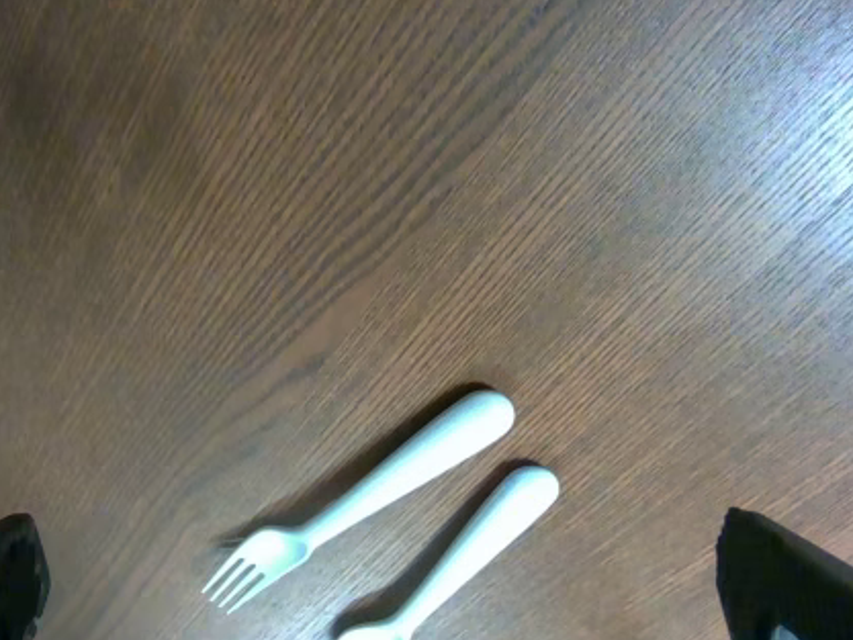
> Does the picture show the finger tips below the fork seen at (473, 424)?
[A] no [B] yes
B
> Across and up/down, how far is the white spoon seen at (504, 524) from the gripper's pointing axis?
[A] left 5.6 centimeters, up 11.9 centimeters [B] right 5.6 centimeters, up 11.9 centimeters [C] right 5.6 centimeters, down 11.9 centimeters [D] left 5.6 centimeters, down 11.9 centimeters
C
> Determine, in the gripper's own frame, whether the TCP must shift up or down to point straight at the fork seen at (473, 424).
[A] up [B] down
B
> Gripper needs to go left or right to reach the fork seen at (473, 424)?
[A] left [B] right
B
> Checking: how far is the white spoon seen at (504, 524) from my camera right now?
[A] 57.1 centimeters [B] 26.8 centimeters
B
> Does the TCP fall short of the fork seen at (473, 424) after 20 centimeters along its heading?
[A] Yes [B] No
B
